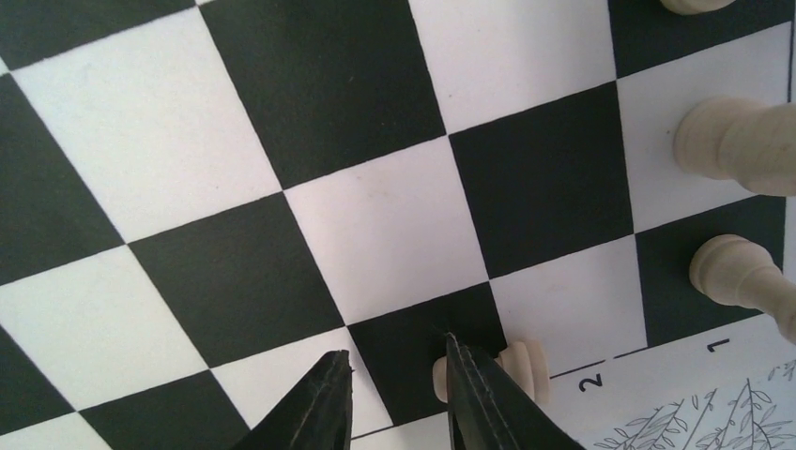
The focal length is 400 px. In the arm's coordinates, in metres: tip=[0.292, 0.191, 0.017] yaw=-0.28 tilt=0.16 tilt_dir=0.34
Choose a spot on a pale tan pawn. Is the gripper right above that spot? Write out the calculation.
Pale tan pawn: at (736, 276)
Spot straight below the gripper: (403, 347)
Offset right in the image ~ 0.076 m
Offset up in the image ~ 0.021 m
Image right, in the arm's axes = (cos(yaw), sin(yaw)) = (cos(-0.28), sin(-0.28)) = (0.961, -0.276)
Image up, in the arm's axes = (-sin(yaw), cos(yaw)) = (0.276, 0.961)
Move = offset right * image right + offset up * image up = 0.076 * (0.961, -0.276) + 0.021 * (0.276, 0.961) = (0.079, -0.001) m
New position = tip + move = (0.292, 0.191) + (0.079, -0.001) = (0.371, 0.190) m
Length of the move = sqrt(0.079**2 + (-0.001)**2) = 0.079 m
Lined up (within 0.02 m)? 0.079 >= 0.02, so no
